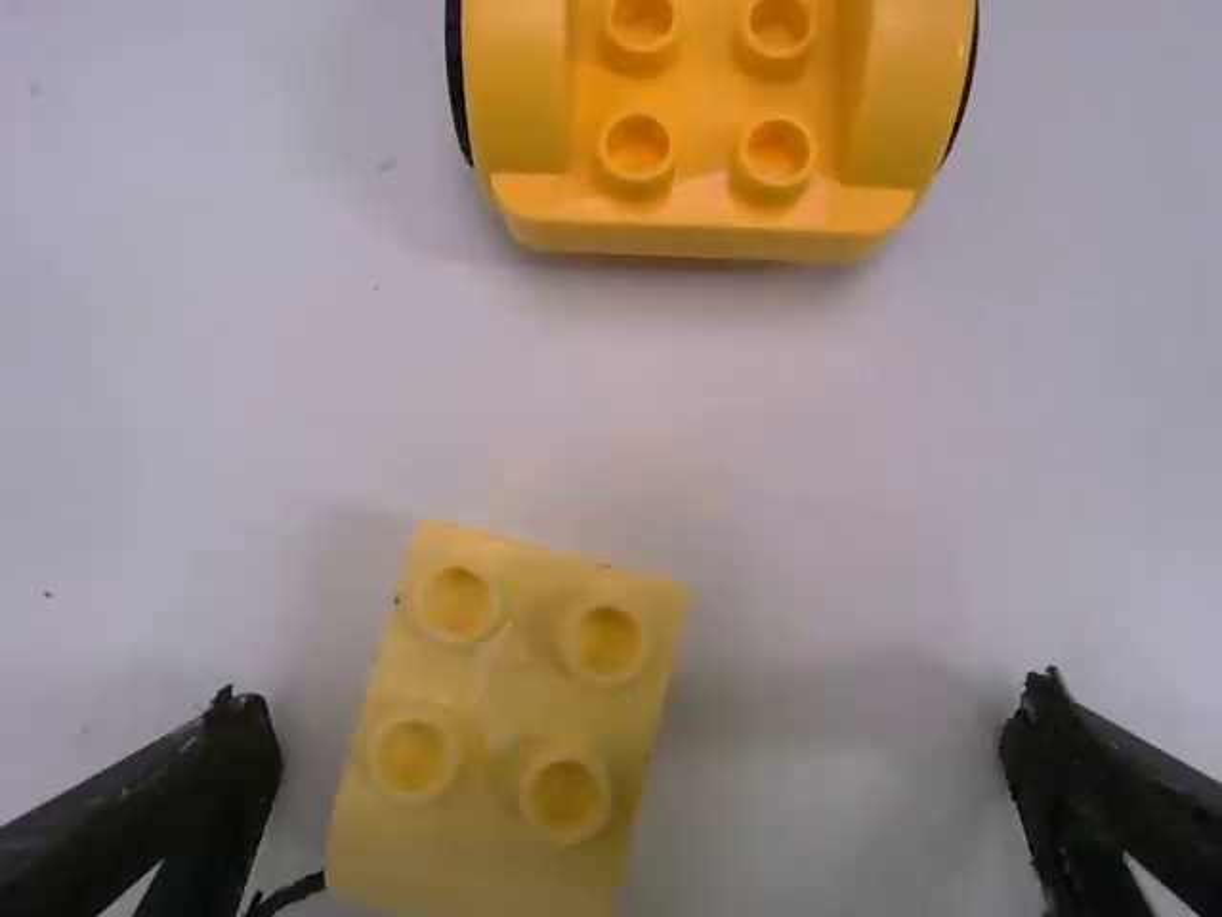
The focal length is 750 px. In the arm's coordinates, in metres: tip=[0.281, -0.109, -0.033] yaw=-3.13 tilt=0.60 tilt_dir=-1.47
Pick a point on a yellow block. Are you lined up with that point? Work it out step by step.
Yellow block: at (518, 728)
Going straight down, the gripper lands at: (631, 736)
Offset right in the picture ≈ -0.011 m
Offset up in the picture ≈ 0.004 m
Picture right, in the arm's axes = (cos(yaw), sin(yaw)) = (cos(-3.13), sin(-3.13)) = (-1.000, -0.012)
Picture up, in the arm's axes = (-sin(yaw), cos(yaw)) = (0.012, -1.000)
Move = offset right · picture right + offset up · picture up = -0.011 · (-1.000, -0.012) + 0.004 · (0.012, -1.000) = (0.011, -0.004) m
Target = tip + move = (0.281, -0.109) + (0.011, -0.004) = (0.292, -0.113) m
Length of the move = √(0.011² + (-0.004)²) = 0.012 m
Lined up (within 0.02 m)? 0.012 < 0.02, so yes
